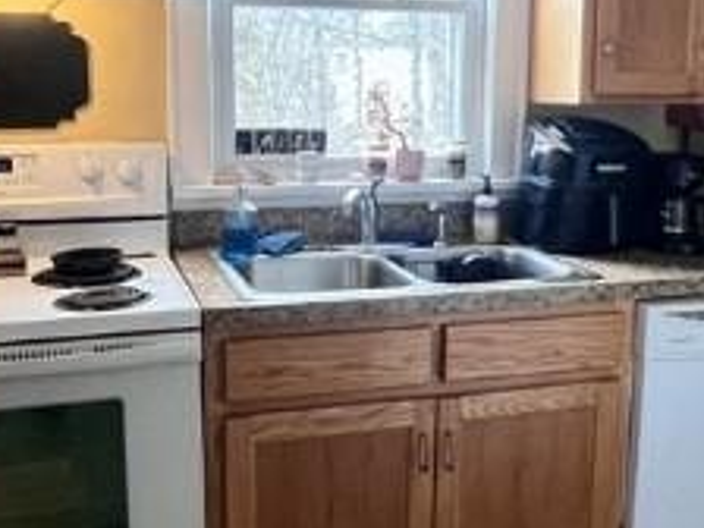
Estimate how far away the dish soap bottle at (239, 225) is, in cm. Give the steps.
Endpoints: (244, 191), (236, 270)
True size: about 21.6 cm
Apparent size = sqrt((244 - 236)^2 + (270 - 191)^2) = 79 px
Focal length: about 910 px
Distance from the camera = focal length * true size / apparent size = 910 * 21.6 / 79 = 248.8 cm
